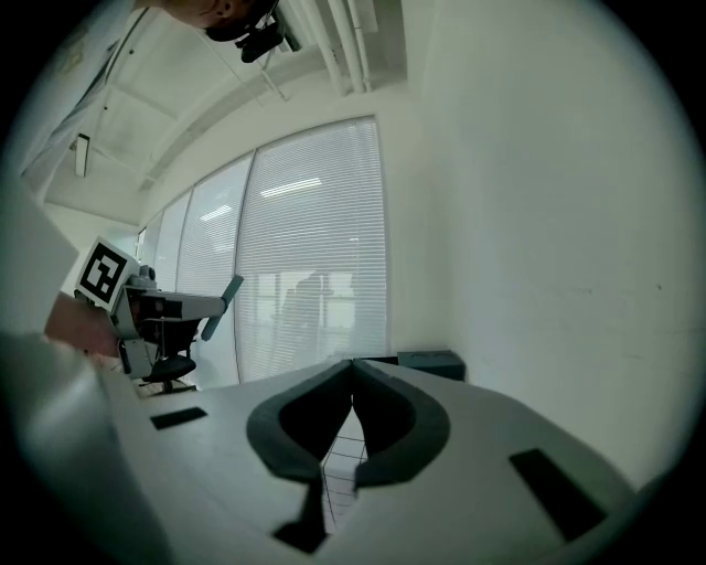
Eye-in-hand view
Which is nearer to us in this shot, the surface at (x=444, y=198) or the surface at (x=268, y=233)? the surface at (x=444, y=198)
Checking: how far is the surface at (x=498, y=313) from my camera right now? 33.7 centimeters
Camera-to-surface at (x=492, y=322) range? 35.8 centimeters
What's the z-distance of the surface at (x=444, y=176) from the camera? 67.0 centimeters
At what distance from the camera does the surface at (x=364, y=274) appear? 85.9 centimeters
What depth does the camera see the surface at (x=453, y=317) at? 66.9 centimeters
